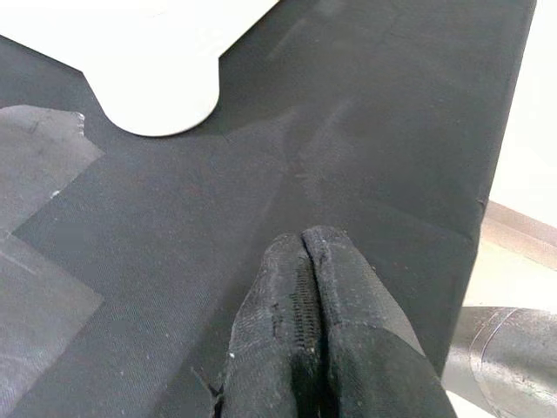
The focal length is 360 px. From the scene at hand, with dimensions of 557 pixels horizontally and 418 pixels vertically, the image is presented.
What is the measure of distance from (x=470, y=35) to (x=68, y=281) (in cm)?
32.8

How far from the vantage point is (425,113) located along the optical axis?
238 millimetres

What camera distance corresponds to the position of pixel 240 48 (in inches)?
10.18

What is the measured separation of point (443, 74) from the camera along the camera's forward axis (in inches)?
10.21

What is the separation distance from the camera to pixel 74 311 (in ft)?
0.518

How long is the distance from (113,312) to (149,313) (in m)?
0.016

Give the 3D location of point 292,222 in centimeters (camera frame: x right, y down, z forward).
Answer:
(0.5, 0.6, 18.7)

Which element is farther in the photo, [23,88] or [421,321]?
[23,88]

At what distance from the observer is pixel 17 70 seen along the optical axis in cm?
23.4

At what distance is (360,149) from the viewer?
0.713 feet

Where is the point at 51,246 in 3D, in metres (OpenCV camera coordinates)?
(-0.112, 0.017, 0.173)

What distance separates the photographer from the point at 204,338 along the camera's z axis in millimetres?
155

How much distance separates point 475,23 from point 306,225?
0.805 feet

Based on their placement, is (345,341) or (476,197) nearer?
(345,341)

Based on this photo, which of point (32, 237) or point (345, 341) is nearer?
point (345, 341)

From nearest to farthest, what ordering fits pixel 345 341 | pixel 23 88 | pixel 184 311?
1. pixel 345 341
2. pixel 184 311
3. pixel 23 88

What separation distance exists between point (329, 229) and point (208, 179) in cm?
11.9

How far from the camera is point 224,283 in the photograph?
0.168 metres

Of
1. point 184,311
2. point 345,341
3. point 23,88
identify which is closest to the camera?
point 345,341

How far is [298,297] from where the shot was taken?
0.223 feet

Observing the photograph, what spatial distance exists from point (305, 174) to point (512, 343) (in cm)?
27.8

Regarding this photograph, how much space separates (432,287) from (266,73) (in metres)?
0.172

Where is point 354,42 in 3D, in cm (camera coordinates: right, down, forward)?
(5.4, -12.9, 27.1)
